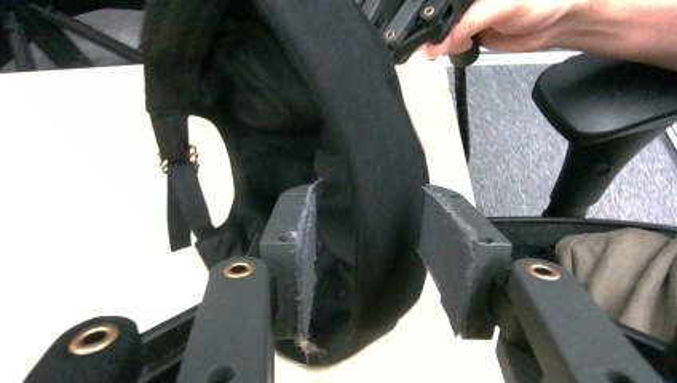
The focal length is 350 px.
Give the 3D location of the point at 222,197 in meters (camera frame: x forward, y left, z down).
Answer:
(0.314, 0.105, 0.005)

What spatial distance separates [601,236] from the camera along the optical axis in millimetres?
380

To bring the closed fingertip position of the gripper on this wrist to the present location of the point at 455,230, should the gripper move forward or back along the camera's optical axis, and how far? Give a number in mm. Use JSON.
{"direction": "back", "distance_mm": 31}

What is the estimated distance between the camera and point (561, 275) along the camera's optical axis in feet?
0.218

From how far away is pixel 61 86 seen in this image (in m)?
0.405

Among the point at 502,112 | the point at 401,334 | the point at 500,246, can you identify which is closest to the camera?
the point at 500,246

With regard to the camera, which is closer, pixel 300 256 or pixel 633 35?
pixel 300 256

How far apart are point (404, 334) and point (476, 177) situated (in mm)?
940

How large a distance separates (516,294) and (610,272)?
354mm

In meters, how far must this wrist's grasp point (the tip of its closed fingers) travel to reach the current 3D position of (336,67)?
0.050

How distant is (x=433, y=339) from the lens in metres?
0.242

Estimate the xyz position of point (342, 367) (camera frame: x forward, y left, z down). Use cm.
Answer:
(23.7, -0.3, 12.1)

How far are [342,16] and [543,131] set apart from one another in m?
1.258

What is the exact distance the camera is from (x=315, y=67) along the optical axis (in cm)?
11.1

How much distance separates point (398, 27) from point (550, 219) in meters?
0.406

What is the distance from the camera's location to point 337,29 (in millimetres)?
117

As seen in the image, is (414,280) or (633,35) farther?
(633,35)

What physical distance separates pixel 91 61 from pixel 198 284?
62.79 inches

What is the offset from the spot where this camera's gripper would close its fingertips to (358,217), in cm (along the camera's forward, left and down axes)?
(0.5, 0.3, 0.1)

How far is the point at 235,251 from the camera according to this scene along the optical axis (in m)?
0.240

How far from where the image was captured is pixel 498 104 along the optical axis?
1.233 meters

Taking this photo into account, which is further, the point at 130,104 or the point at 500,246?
the point at 130,104

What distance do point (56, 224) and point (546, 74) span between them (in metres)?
0.479

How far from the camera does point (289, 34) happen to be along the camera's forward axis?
0.108 metres

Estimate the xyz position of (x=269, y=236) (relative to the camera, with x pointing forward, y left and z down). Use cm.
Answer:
(7.8, 1.6, 1.0)

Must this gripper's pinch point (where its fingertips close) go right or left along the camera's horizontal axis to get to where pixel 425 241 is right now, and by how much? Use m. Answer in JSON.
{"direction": "right", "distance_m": 0.018}

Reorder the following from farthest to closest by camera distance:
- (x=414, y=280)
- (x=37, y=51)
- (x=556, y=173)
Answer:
1. (x=37, y=51)
2. (x=556, y=173)
3. (x=414, y=280)
